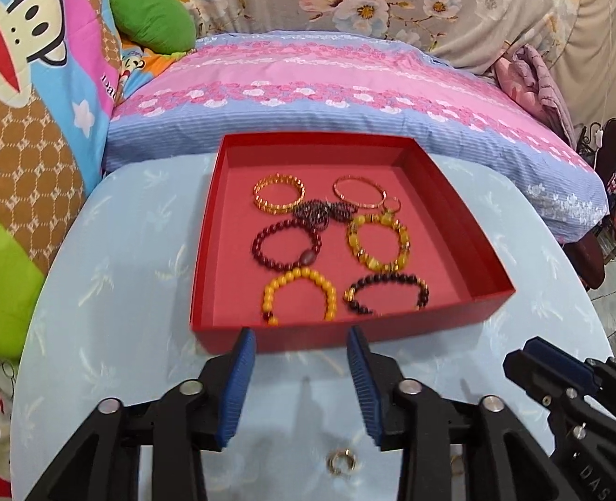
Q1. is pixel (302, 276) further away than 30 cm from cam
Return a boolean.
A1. false

